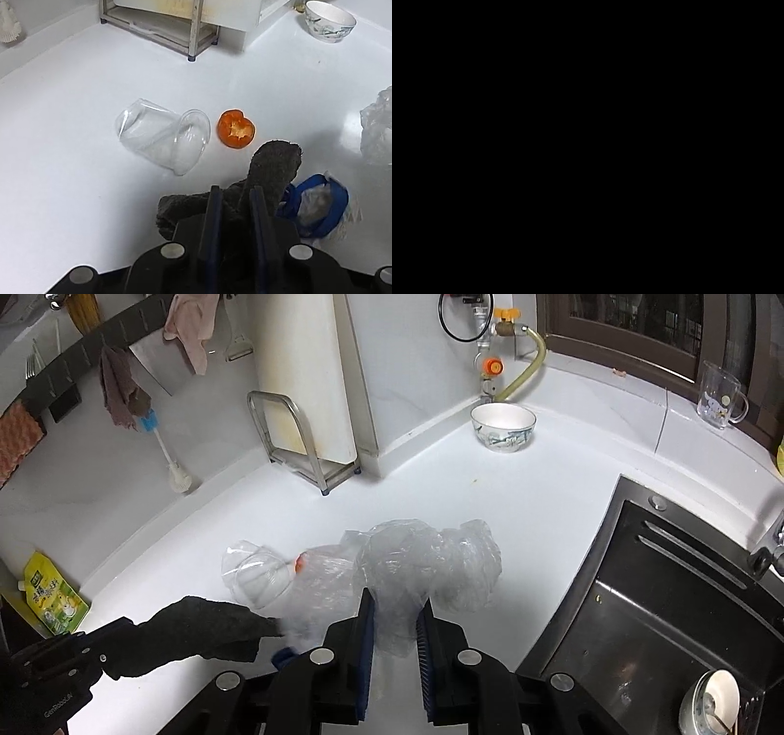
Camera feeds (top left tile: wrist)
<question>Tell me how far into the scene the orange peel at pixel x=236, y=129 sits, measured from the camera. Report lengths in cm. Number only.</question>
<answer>33.5</answer>
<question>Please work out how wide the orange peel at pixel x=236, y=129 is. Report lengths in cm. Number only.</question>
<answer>4.7</answer>
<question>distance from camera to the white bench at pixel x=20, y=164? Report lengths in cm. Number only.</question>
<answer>26.6</answer>
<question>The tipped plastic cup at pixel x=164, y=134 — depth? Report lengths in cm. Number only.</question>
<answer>34.2</answer>
